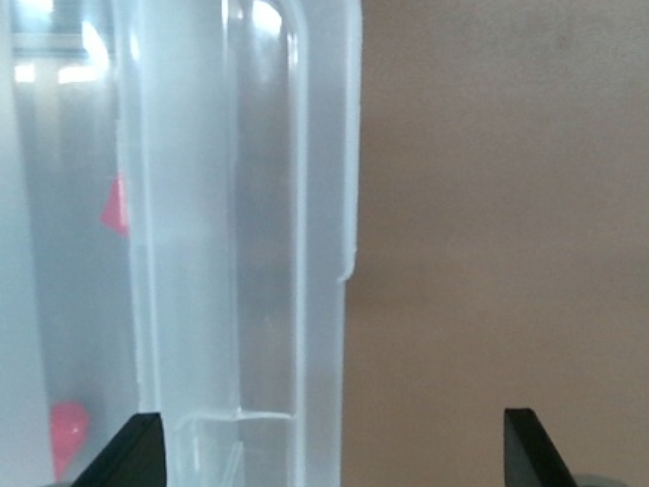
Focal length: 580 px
is the camera less than 20 inches away from pixel x=130, y=413
a: No
b: Yes
-> b
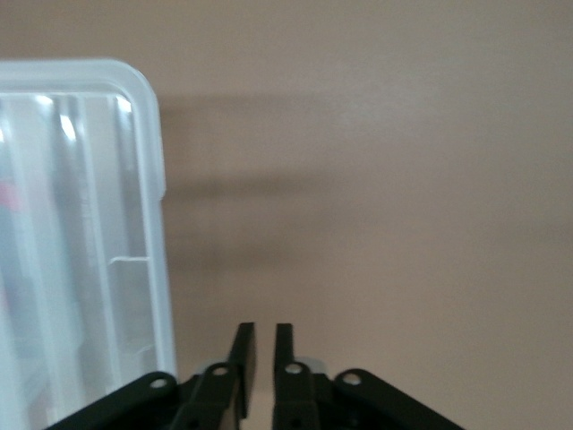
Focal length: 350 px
is the camera less than 7.9 inches away from pixel x=535, y=184
a: No
b: Yes
-> a
